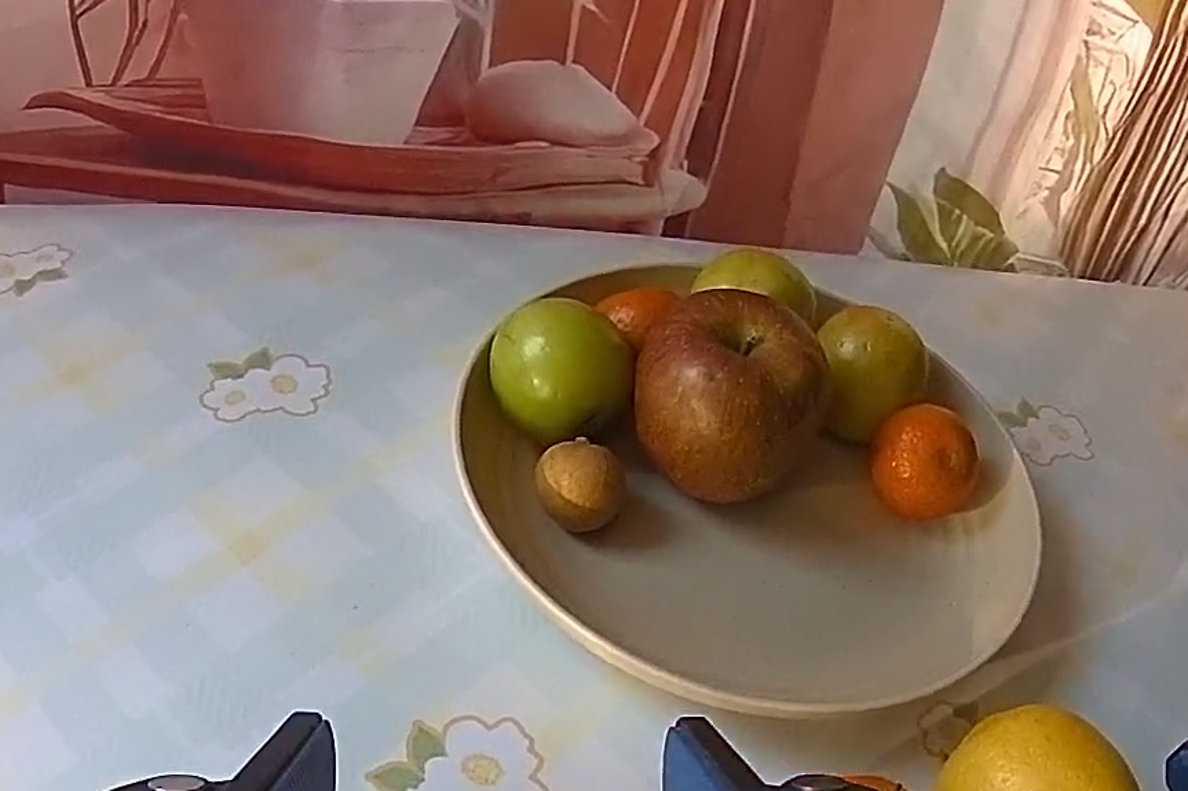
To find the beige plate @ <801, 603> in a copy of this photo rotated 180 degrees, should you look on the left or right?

left

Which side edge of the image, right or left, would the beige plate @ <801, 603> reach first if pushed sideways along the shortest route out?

right

